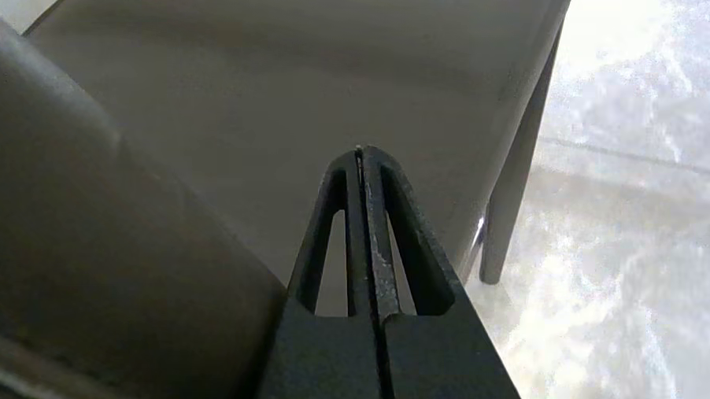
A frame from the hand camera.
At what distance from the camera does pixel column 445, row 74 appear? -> approximately 0.279m
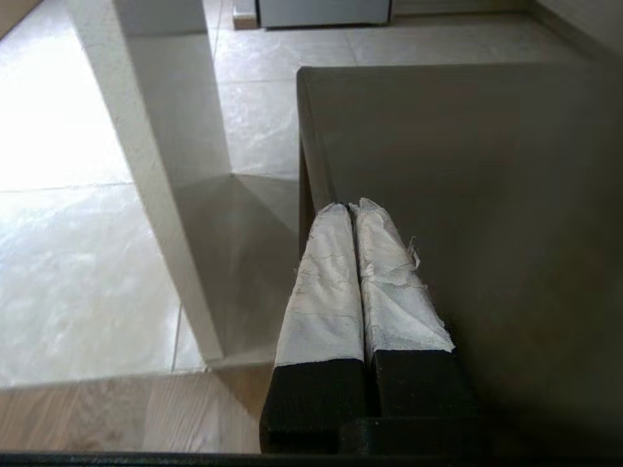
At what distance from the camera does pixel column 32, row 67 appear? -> approximately 1.805m
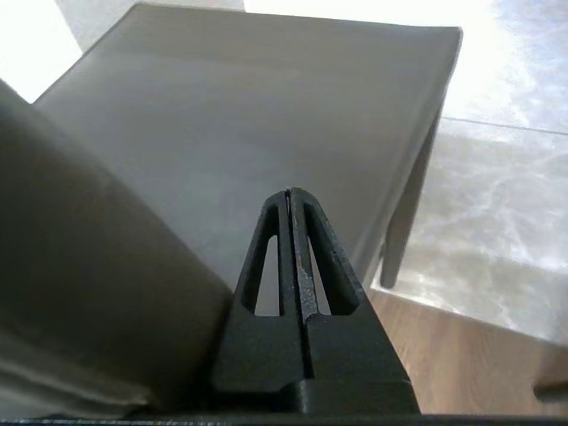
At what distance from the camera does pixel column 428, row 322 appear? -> approximately 0.796m
